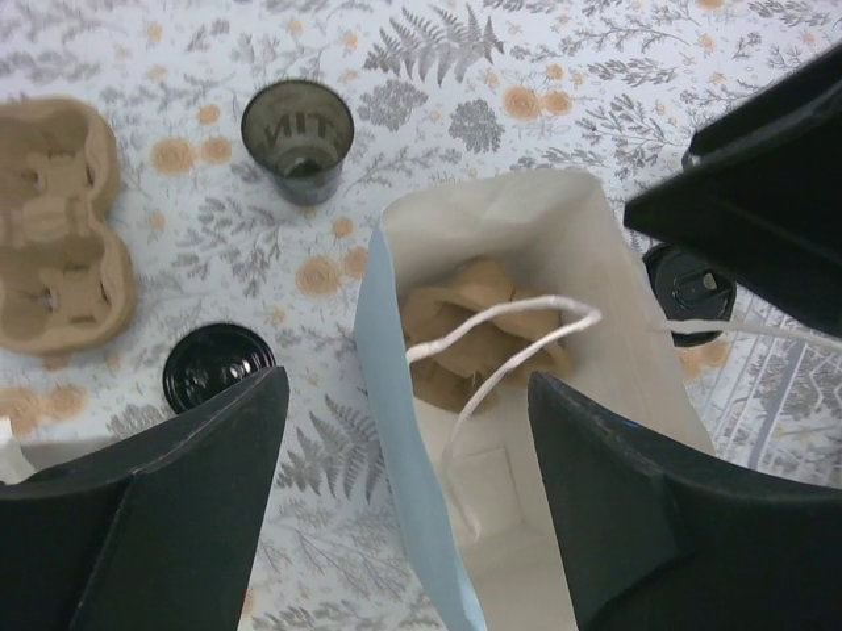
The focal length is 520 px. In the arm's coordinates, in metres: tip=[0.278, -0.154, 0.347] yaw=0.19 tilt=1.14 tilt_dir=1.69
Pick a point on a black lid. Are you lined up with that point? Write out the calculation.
Black lid: at (220, 354)
Spot straight below the gripper: (355, 431)
Gap right in the image ≈ -0.118 m
Gap up in the image ≈ 0.060 m
Image right, in the arm's axes = (cos(yaw), sin(yaw)) = (cos(0.19), sin(0.19)) = (0.982, 0.189)
Image up, in the arm's axes = (-sin(yaw), cos(yaw)) = (-0.189, 0.982)
Move = gap right × image right + gap up × image up = -0.118 × (0.982, 0.189) + 0.060 × (-0.189, 0.982) = (-0.127, 0.037) m
New position = tip + move = (0.278, -0.154) + (-0.127, 0.037) = (0.151, -0.117) m
Length of the move = √((-0.127)² + 0.037²) = 0.132 m
Lined up (within 0.02 m)? 0.132 ≥ 0.02, so no
